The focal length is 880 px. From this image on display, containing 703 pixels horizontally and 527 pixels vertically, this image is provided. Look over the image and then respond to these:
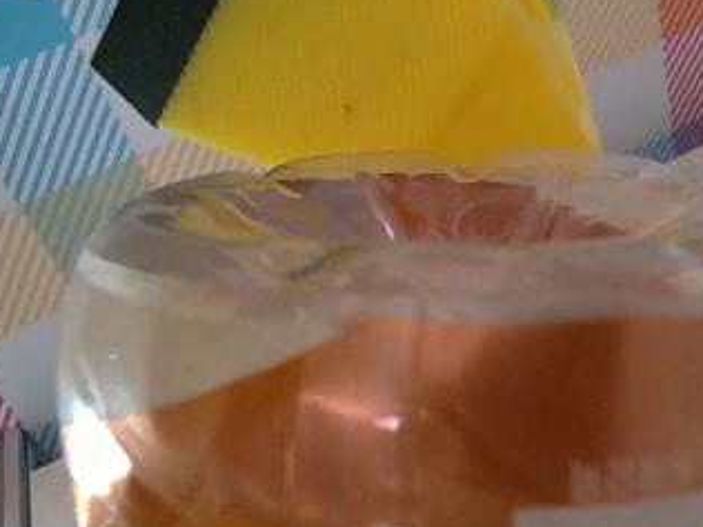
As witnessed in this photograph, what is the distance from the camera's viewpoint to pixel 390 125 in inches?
4.56

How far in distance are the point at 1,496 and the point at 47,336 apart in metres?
0.120

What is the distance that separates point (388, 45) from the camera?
0.114m

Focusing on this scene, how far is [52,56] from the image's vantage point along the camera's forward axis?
0.599m

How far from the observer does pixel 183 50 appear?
12.9 cm

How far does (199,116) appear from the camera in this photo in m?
0.129

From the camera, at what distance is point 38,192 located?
0.635 meters

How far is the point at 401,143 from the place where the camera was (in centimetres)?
11.6

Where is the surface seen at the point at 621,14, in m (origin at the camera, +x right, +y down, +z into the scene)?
(0.226, -0.207, 0.717)

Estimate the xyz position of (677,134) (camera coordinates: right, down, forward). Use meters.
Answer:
(0.303, -0.120, 0.790)

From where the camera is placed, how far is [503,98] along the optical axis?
109 mm

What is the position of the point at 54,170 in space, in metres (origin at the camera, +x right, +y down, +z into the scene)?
(-0.201, -0.063, 0.631)

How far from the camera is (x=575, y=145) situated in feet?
0.349
